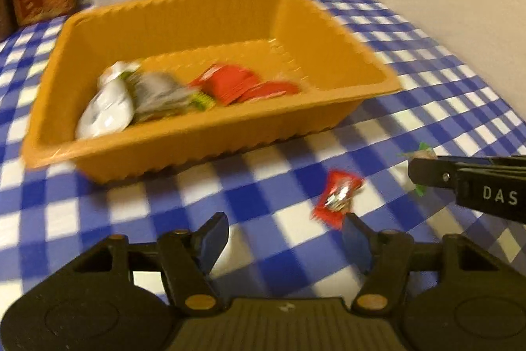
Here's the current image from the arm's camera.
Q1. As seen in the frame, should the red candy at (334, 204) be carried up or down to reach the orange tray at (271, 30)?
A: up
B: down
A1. A

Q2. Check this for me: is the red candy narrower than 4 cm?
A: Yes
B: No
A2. A

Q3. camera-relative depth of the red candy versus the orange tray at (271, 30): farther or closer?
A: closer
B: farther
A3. A

